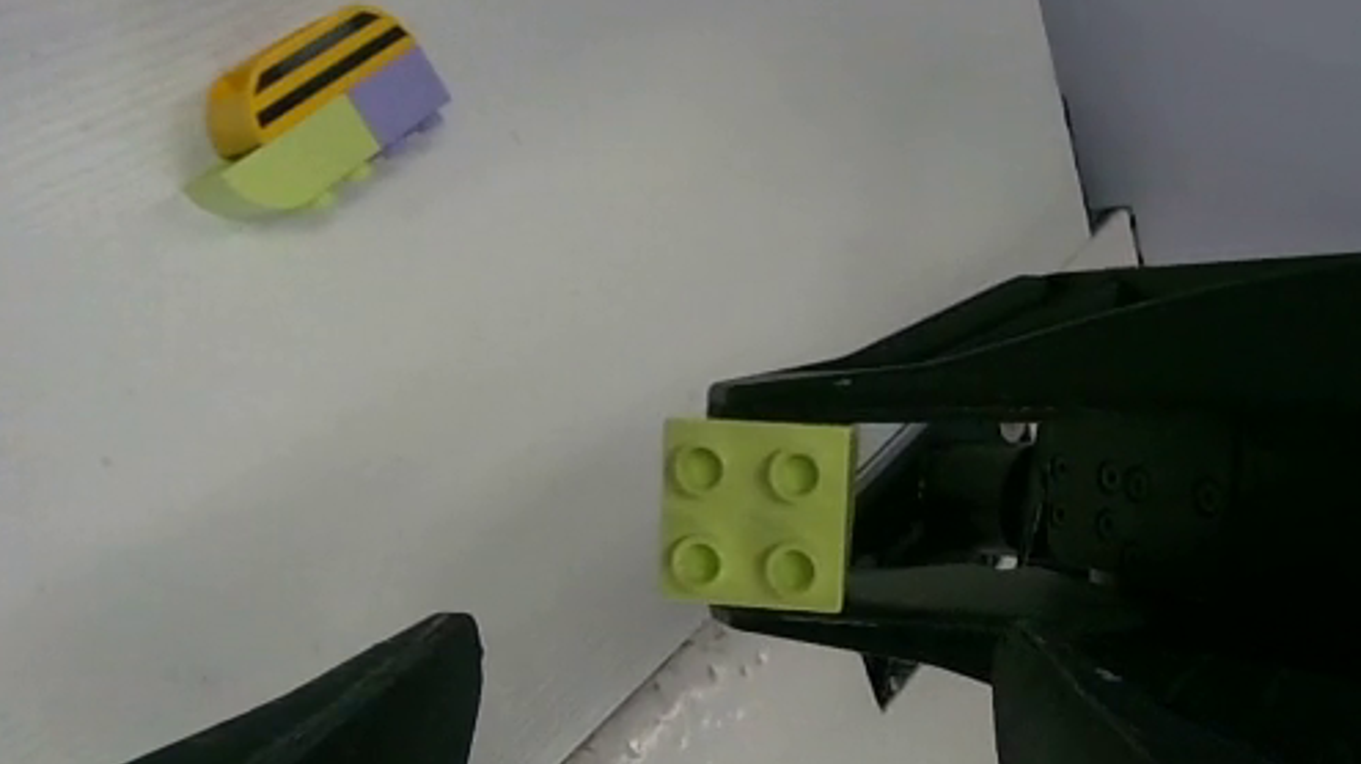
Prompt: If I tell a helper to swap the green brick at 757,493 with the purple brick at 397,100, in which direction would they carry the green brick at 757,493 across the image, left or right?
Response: left

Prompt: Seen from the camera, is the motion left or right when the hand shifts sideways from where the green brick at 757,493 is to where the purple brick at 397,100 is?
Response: left

